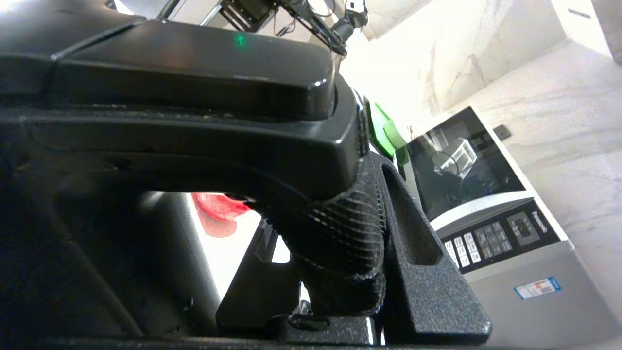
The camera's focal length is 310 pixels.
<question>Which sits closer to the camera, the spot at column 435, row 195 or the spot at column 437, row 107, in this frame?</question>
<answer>The spot at column 435, row 195</answer>
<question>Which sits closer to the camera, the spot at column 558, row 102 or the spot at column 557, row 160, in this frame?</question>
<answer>The spot at column 557, row 160</answer>
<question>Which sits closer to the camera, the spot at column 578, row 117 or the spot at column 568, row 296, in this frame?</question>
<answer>The spot at column 568, row 296</answer>
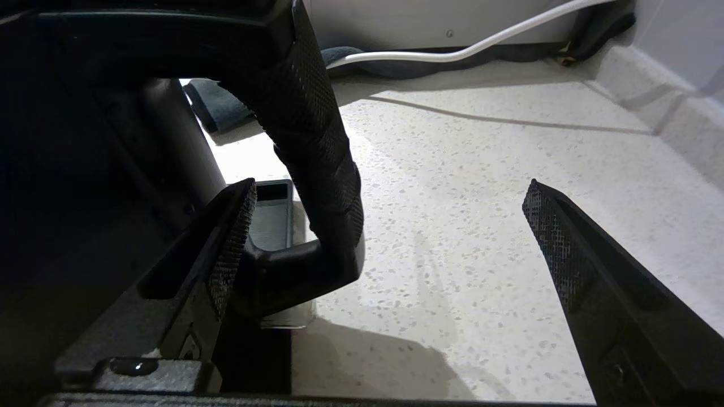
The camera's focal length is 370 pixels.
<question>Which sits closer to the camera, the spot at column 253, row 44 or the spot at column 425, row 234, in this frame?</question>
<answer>The spot at column 253, row 44</answer>
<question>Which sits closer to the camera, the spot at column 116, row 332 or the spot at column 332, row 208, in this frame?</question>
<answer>The spot at column 116, row 332</answer>
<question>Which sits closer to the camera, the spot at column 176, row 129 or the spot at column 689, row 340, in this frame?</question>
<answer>The spot at column 689, row 340</answer>
